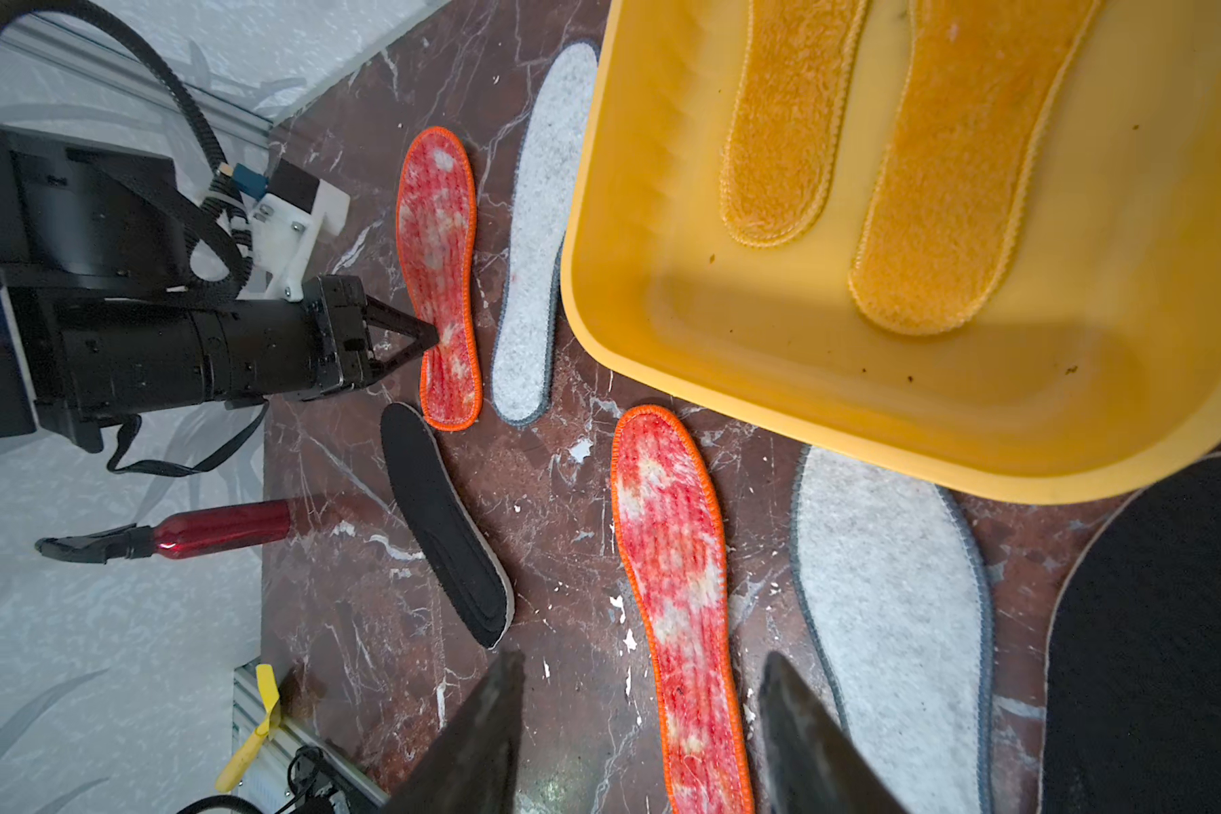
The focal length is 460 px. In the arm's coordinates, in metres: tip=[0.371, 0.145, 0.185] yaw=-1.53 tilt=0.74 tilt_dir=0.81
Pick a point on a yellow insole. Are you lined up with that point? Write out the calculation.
Yellow insole: at (992, 49)
Spot straight below the gripper: (814, 528)
Gap right in the picture ~ 0.077 m
Gap up in the picture ~ 0.197 m
Picture right, in the arm's axes = (cos(yaw), sin(yaw)) = (cos(-1.53), sin(-1.53)) = (0.041, -0.999)
Picture up, in the arm's axes = (-sin(yaw), cos(yaw)) = (0.999, 0.041)
Move = gap right * picture right + gap up * picture up = 0.077 * (0.041, -0.999) + 0.197 * (0.999, 0.041) = (0.200, -0.069) m
Target = tip + move = (0.371, 0.145) + (0.200, -0.069) = (0.571, 0.076) m
Length of the move = sqrt(0.200**2 + (-0.069)**2) = 0.212 m
Lined up (within 0.02 m)? 0.212 >= 0.02, so no
